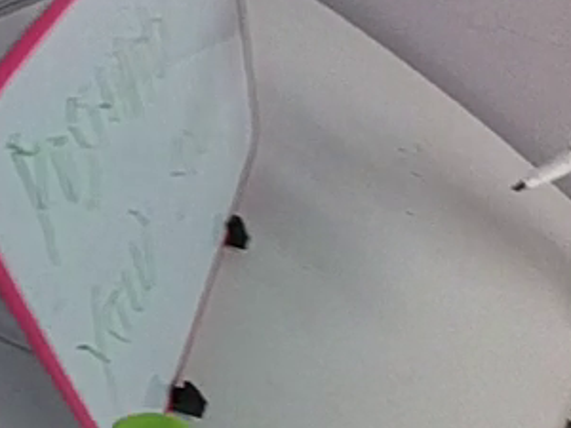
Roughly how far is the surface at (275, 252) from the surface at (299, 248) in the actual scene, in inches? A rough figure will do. around 1 in
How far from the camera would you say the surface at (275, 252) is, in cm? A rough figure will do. around 55 cm
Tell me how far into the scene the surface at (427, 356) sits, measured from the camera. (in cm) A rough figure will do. around 54 cm
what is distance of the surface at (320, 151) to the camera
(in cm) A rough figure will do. around 65 cm
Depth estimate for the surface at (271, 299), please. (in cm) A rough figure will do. around 52 cm
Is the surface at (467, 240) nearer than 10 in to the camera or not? no
